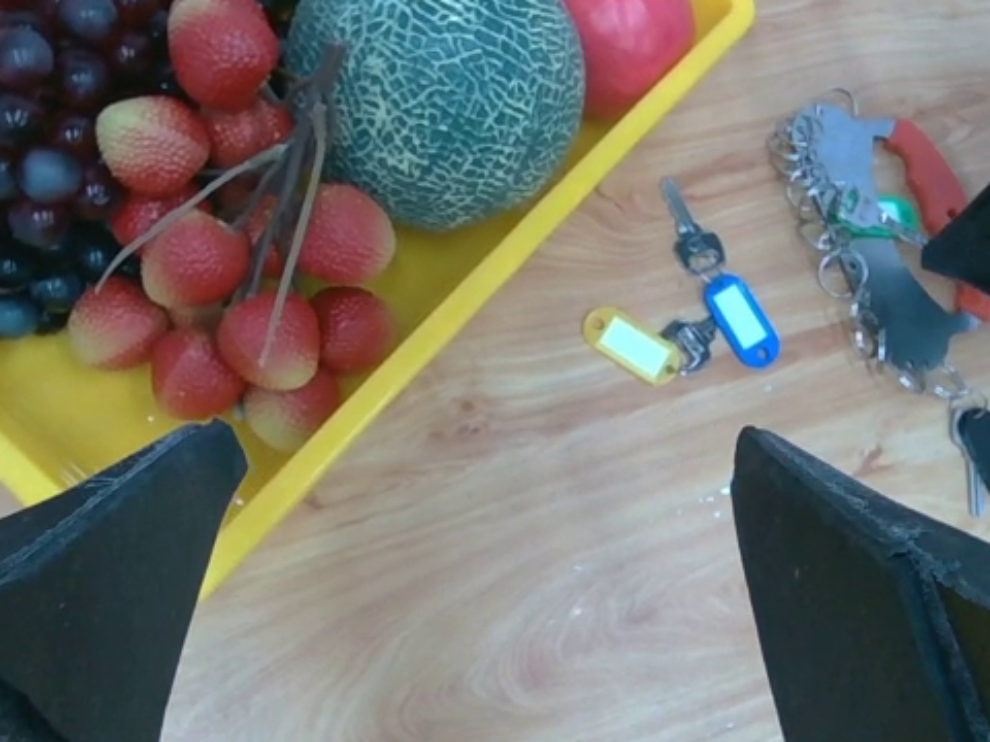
If the gripper had to move its fingertip point to the melon, what x, y, z displacement in cm along the camera axes (x right, y down, z forward) would that be? (-0.5, -10.9, 16.3)
